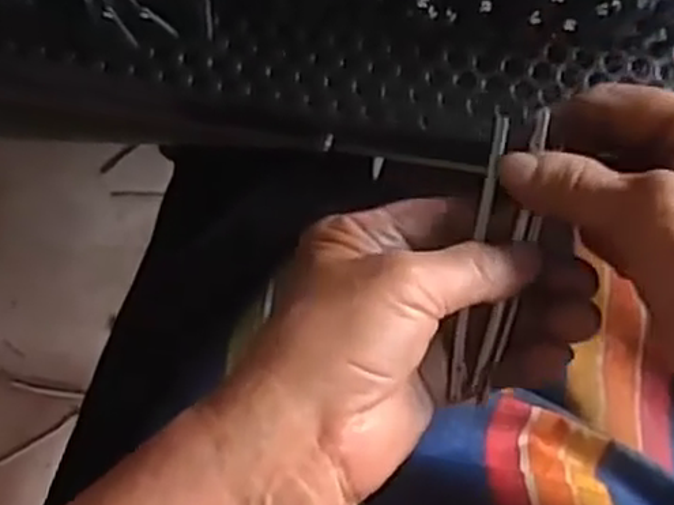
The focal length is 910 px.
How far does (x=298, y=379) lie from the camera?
0.283 metres

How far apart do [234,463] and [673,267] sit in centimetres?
15.0

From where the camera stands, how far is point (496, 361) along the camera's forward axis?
335 mm

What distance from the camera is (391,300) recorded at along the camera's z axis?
0.292 meters

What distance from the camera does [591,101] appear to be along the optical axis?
12.63 inches

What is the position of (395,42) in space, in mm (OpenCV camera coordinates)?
(24, -88, 374)

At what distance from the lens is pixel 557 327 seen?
32.6cm

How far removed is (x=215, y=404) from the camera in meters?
0.290

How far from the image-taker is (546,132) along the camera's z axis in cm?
32.9

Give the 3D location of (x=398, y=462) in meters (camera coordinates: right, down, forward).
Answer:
(0.020, 0.068, 0.307)

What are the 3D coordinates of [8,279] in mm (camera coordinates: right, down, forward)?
(-342, 26, 963)

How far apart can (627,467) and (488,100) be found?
0.176 metres

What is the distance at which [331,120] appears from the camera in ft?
1.229

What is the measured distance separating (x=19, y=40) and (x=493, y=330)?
21.9cm

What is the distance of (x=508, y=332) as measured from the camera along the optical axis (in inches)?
13.24
